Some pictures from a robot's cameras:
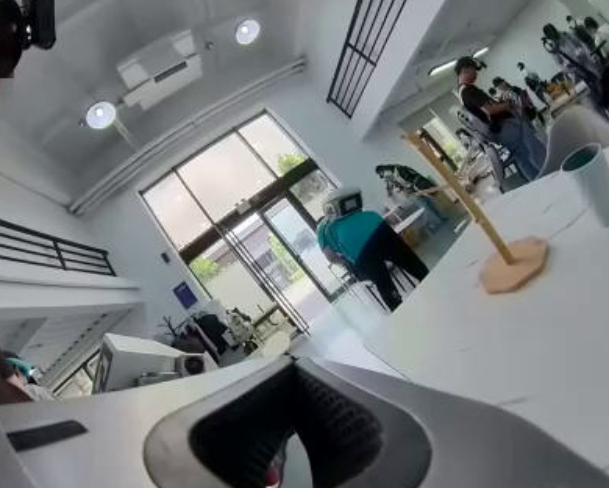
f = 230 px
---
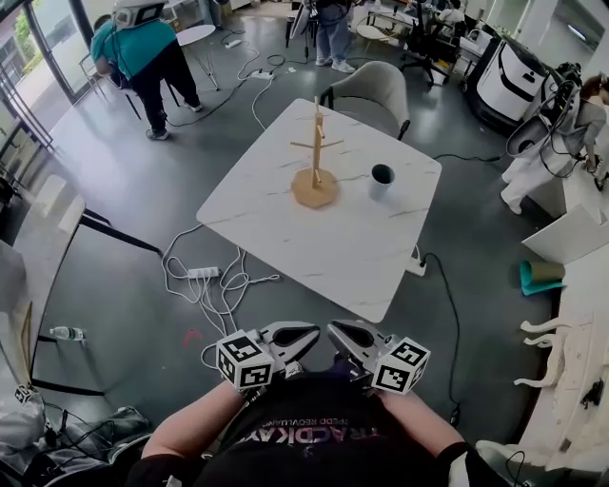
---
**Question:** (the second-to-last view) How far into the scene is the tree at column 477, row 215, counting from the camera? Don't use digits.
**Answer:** forty centimetres

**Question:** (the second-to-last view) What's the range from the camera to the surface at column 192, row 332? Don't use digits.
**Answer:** three hundred sixty-five centimetres

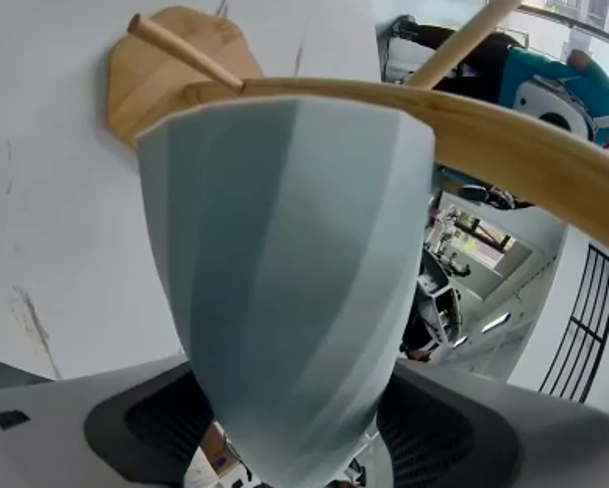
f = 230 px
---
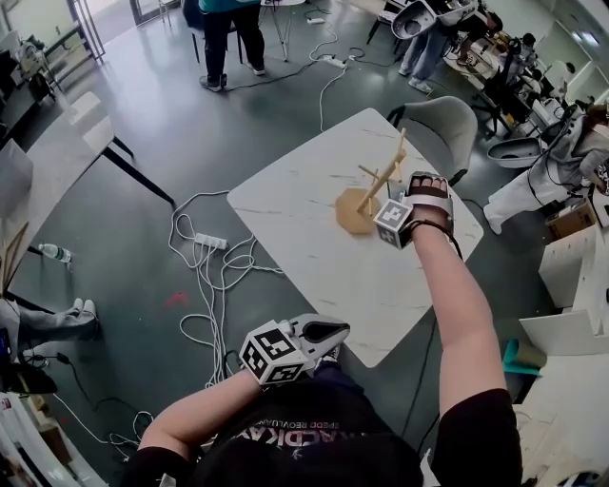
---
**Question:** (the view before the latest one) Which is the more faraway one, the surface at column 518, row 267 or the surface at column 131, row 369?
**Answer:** the surface at column 518, row 267

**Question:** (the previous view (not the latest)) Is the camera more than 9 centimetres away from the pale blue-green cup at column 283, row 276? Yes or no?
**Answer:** no

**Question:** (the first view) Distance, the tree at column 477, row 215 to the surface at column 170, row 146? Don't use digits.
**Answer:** five hundred twenty-two centimetres

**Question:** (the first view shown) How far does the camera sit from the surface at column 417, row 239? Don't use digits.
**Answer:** three hundred forty-nine centimetres

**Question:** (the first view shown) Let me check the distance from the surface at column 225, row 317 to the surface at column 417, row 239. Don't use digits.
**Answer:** three hundred forty-one centimetres

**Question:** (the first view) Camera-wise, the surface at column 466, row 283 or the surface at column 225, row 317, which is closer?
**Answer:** the surface at column 466, row 283

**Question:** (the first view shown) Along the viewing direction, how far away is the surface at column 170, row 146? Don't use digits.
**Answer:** four hundred twenty centimetres

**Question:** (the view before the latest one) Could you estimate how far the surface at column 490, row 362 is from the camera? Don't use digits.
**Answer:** three hundred six centimetres

